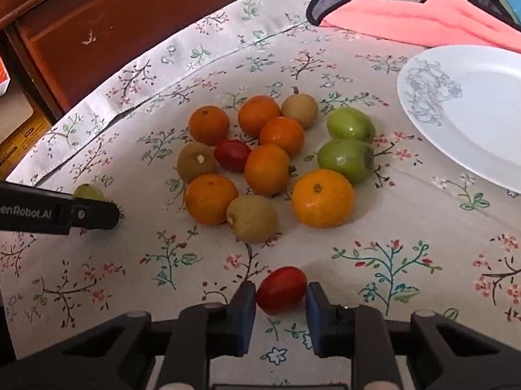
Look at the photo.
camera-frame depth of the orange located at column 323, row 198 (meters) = 0.183
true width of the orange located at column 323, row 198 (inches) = 1.4
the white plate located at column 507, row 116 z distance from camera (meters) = 0.230
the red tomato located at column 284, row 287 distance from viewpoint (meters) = 0.145
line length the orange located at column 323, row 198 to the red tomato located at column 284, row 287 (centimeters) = 5.8
